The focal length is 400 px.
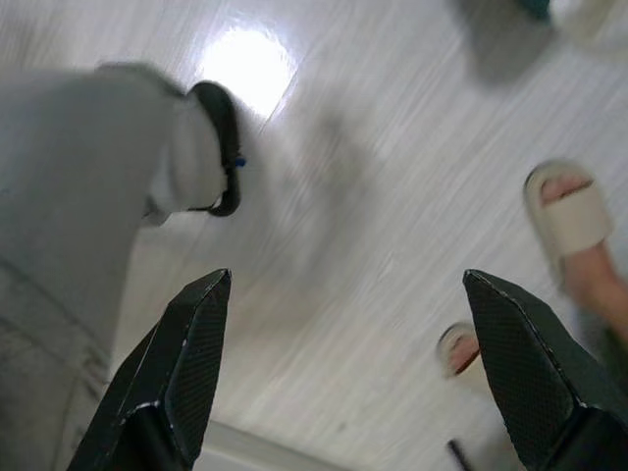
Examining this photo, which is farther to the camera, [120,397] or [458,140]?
[458,140]

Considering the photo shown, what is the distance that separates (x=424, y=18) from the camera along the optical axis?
1.755 ft

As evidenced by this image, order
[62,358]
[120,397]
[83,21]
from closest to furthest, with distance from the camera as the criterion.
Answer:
[120,397]
[62,358]
[83,21]

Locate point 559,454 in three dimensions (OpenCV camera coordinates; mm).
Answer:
(43, 39, 70)

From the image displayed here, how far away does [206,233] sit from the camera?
0.62m

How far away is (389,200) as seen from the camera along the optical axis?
61.1cm

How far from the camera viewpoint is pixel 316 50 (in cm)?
54.6

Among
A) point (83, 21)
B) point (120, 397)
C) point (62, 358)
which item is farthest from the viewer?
point (83, 21)

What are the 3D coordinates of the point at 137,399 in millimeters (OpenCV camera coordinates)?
(-30, 28, 66)

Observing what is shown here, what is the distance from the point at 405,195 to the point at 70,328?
54.8 cm

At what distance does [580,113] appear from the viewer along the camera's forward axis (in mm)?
581

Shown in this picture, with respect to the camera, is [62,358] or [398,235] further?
[398,235]

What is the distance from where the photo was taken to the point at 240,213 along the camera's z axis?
60.9 cm

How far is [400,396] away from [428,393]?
0.160 ft

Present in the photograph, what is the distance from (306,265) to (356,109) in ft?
0.82

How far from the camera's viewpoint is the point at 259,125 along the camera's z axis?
1.876ft

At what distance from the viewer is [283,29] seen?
53.8cm

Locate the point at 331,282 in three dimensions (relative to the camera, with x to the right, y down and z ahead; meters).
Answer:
(0.026, 0.082, 0.647)

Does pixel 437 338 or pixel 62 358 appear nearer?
pixel 62 358

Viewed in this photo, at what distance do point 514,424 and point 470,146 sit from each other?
564 mm

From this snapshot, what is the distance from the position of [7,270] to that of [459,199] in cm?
59.8

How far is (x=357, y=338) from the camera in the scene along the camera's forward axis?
26.56 inches

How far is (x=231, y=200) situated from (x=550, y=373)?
55.8cm
